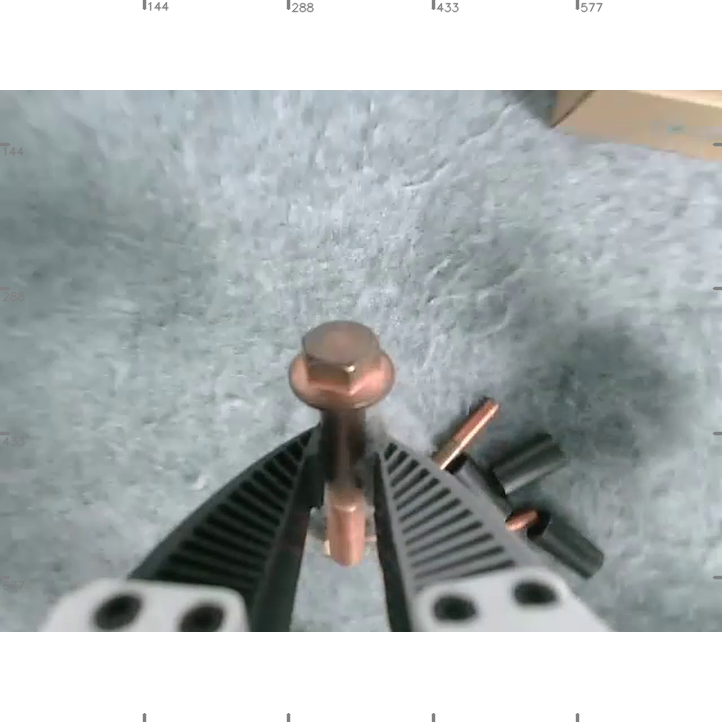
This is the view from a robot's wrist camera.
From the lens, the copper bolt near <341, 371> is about 102 mm away.
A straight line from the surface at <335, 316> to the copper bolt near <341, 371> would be 145 mm long.
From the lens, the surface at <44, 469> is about 262 mm away.
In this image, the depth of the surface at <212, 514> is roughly 93 mm.
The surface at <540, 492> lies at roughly 256 mm from the camera.
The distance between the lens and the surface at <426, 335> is 246 mm.
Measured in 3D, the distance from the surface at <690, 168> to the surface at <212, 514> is 251 mm.
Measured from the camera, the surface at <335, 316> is 245 mm away.
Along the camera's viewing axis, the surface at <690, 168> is 230 mm out.
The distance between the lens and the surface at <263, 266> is 242 mm.
